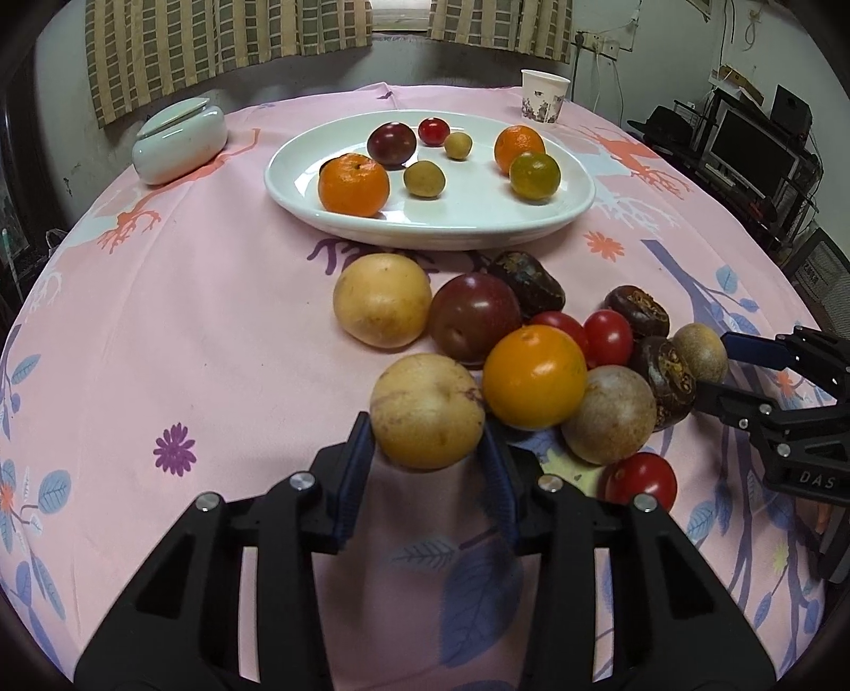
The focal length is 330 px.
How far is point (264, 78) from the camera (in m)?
0.666
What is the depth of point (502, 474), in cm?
8.4
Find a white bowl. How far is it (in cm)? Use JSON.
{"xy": [187, 133], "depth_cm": 24.8}
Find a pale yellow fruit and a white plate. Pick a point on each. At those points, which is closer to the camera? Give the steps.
Pale yellow fruit: at (382, 296), depth ~ 13.3 cm
White plate: at (476, 212), depth ~ 21.2 cm
Comparison: 13.3 < 21.2
Answer: pale yellow fruit
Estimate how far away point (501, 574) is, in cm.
9.2
